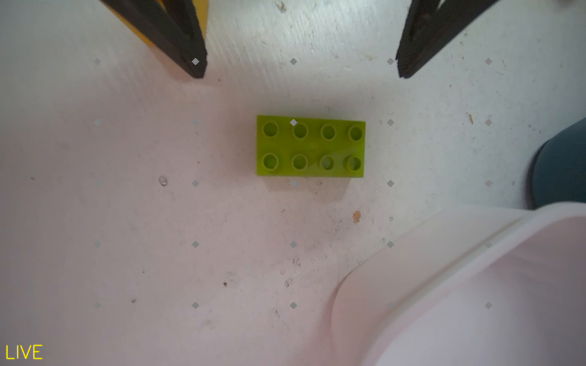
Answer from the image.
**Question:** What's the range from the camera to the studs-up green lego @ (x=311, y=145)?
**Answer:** 0.117 meters

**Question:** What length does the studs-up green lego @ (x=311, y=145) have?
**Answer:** 0.063 meters

